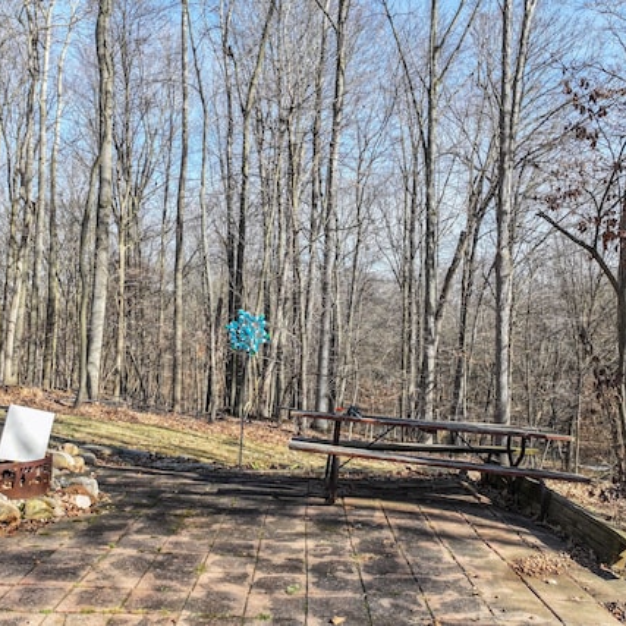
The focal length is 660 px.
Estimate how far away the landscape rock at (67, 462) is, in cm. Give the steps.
Opposite edges: (52, 459), (84, 463)
Actual span ≈ 28.0 cm
Span in pixels = √((84 − 52)² + (463 − 459)²) = 32 px
Distance from the camera = focal length × actual span ÷ span in pixels = 660 × 28.0 ÷ 32 = 577.5 cm
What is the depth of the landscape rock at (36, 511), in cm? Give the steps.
Opposite edges: (22, 509), (53, 509)
Actual span ≈ 20.8 cm
Span in pixels = 53 − 22 = 31 px
Distance from the camera = focal length × actual span ÷ span in pixels = 660 × 20.8 ÷ 31 = 442.8 cm
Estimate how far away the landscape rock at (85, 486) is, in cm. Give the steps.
Opposite edges: (66, 480), (98, 496)
Actual span ≈ 26.7 cm
Span in pixels = √((98 − 66)² + (496 − 480)²) = 36 px
Distance from the camera = focal length × actual span ÷ span in pixels = 660 × 26.7 ÷ 36 = 489.5 cm
